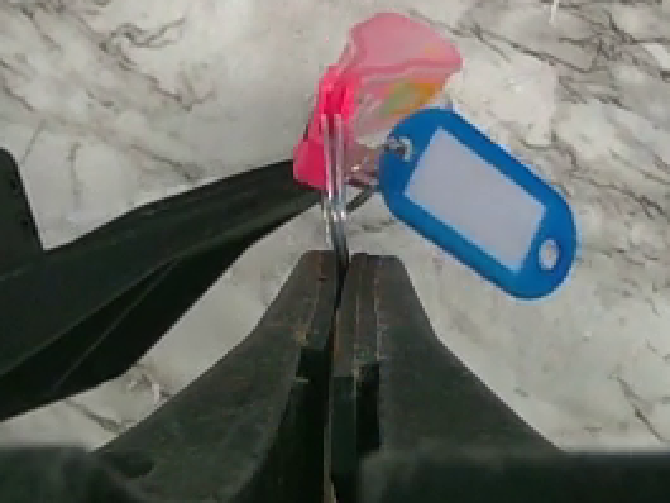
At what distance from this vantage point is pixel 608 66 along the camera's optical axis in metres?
0.339

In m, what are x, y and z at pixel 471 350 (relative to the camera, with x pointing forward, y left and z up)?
(0.344, -0.047, -0.033)

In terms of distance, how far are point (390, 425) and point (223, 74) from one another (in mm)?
305

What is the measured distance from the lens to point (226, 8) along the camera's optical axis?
37.6 centimetres

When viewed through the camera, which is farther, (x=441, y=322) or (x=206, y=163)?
(x=206, y=163)

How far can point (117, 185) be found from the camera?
0.382m

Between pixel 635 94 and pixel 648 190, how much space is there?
0.034 meters

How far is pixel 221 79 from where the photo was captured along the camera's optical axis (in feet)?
1.228

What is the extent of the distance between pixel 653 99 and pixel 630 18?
30 mm

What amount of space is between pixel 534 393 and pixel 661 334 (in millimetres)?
46

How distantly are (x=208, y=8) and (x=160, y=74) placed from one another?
3.1 cm

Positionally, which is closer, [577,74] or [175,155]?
[577,74]

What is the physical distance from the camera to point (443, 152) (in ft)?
0.600

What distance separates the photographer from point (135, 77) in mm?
383

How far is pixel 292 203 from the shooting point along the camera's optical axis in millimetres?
196

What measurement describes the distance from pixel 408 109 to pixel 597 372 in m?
0.180

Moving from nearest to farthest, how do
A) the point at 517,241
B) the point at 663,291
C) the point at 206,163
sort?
the point at 517,241 < the point at 663,291 < the point at 206,163

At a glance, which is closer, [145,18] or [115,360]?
[115,360]

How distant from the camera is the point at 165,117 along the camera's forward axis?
1.242 ft

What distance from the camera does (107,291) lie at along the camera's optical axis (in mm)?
182

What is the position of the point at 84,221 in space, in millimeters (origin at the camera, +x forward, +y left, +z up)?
(384, 94, 12)

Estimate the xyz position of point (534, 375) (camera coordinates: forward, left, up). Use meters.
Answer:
(0.339, -0.068, -0.041)

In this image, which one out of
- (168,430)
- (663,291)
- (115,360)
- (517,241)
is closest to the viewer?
(168,430)
